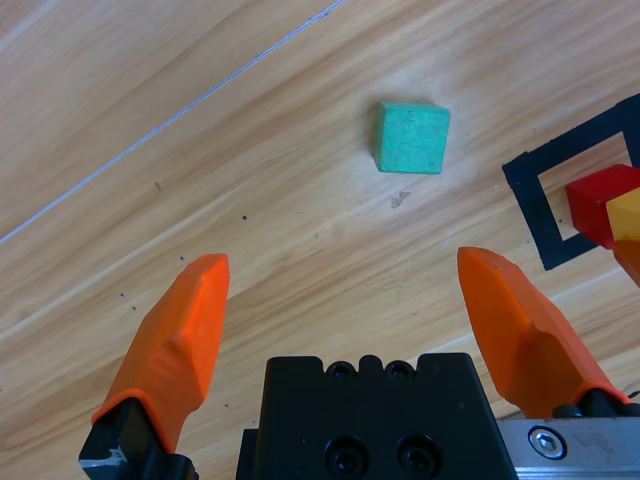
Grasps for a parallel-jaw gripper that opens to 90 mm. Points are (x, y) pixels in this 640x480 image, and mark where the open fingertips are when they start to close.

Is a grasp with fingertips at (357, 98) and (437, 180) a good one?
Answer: Yes

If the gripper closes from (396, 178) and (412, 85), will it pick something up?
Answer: Yes

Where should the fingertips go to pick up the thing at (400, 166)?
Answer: [[360, 130], [449, 137]]

